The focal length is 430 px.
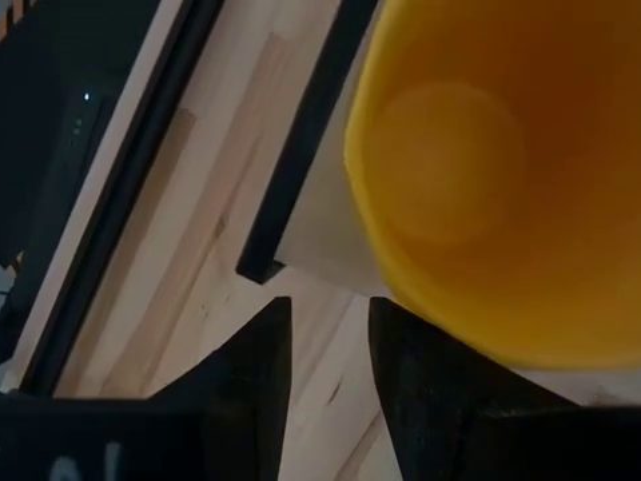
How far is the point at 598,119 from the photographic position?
0.12 metres

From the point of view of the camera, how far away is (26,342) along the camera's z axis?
318 millimetres

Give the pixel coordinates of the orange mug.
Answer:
(536, 175)

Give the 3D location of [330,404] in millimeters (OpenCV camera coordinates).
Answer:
(7, 128, 338)

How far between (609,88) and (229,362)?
0.381 feet

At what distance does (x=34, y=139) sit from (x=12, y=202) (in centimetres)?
18.4

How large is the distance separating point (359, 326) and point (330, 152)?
0.617 ft

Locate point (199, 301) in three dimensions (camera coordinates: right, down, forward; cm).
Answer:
(-9.3, 4.6, 32.6)

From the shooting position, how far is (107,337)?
328mm

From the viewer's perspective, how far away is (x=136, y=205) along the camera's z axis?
31.7cm

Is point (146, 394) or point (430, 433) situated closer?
point (430, 433)

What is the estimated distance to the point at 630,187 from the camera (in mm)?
111

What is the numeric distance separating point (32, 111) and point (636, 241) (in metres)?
1.32

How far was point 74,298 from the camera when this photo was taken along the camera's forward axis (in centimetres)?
31.1

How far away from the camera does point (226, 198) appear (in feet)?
1.04

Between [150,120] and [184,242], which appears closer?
[150,120]

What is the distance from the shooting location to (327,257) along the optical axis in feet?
0.58

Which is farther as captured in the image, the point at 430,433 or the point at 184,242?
the point at 184,242
